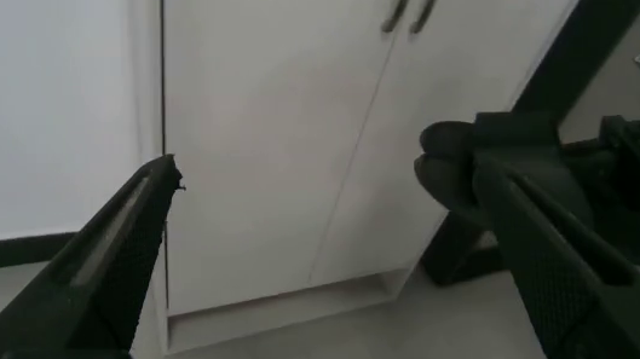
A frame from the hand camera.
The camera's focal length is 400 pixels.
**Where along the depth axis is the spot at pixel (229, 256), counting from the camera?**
61.4cm

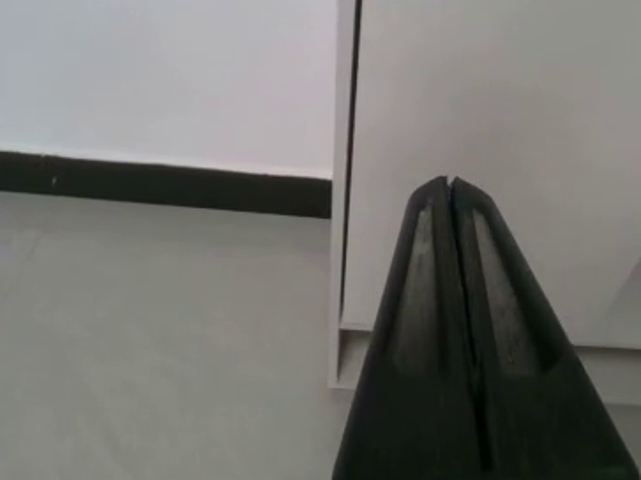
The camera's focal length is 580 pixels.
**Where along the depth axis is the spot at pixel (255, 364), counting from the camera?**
72.0cm

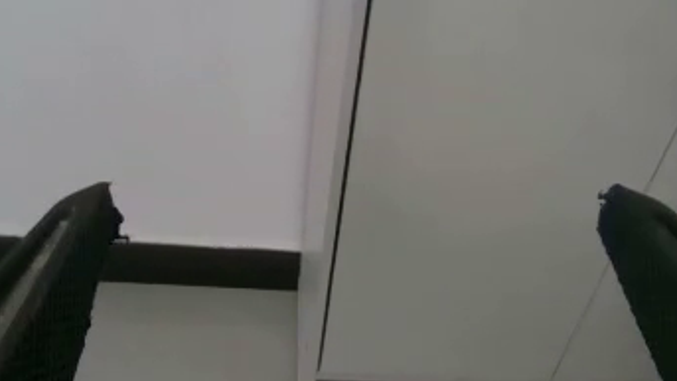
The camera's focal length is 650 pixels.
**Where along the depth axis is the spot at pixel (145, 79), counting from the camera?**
78.8cm

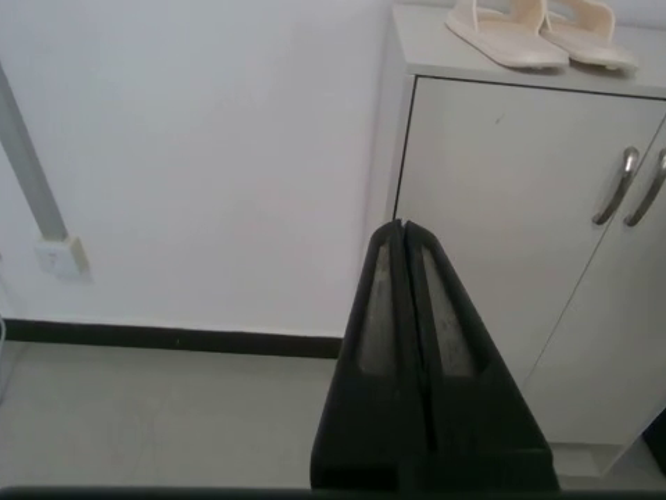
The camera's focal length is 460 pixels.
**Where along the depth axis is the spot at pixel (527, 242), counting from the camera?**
55.3cm

